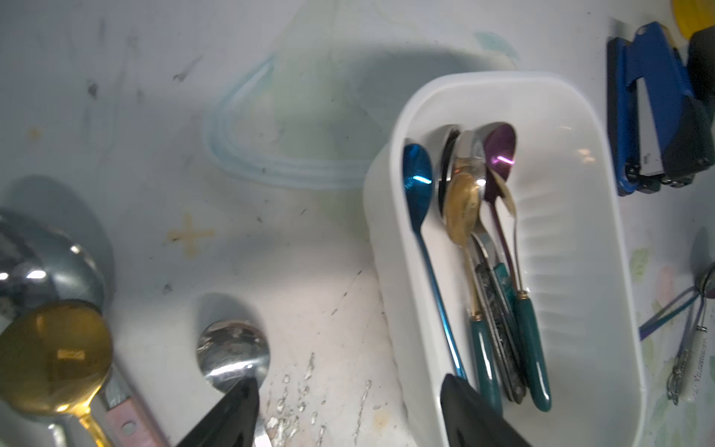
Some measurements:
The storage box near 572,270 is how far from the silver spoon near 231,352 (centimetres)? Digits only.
24.0

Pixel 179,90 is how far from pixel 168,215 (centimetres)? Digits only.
6.7

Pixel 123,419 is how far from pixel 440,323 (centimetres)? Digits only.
19.5

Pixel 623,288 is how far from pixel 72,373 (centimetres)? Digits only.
31.4

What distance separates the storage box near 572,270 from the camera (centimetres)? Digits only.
19.1

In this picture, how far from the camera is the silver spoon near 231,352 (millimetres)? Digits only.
128

